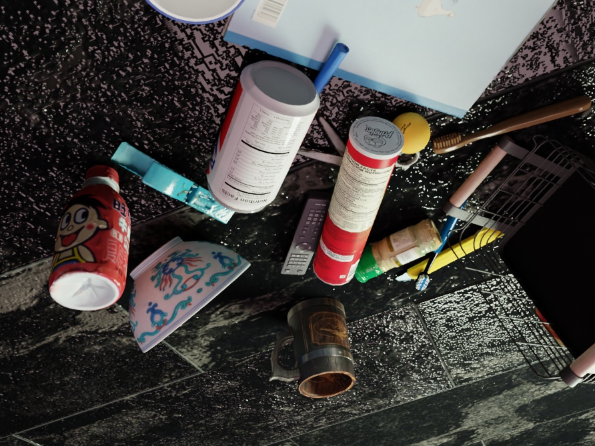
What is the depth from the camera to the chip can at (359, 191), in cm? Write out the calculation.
Edges: (381, 117), (330, 285)
Actual span across the line of sight ≈ 18.3 cm
Apparent span = √((381 - 330)² + (285 - 117)²) = 176 px
Focal length ≈ 610 px
Distance = focal length × actual span / apparent span = 610 × 18.3 / 176 = 63.4 cm
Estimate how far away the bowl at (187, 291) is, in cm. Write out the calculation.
Edges: (137, 344), (243, 257)
Actual span across the line of sight ≈ 14.8 cm
Apparent span = √((243 - 137)² + (344 - 257)²) = 137 px
Distance = focal length × actual span / apparent span = 610 × 14.8 / 137 = 65.9 cm
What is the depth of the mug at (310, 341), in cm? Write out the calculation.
Edges: (313, 298), (313, 398)
Actual span across the line of sight ≈ 13.3 cm
Apparent span = 398 - 298 = 100 px
Distance = focal length × actual span / apparent span = 610 × 13.3 / 100 = 81.1 cm
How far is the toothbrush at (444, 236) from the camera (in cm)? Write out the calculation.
Edges: (453, 216), (417, 290)
Actual span across the line of sight ≈ 10.1 cm
Apparent span = √((453 - 417)² + (290 - 216)²) = 82 px
Distance = focal length × actual span / apparent span = 610 × 10.1 / 82 = 75.1 cm
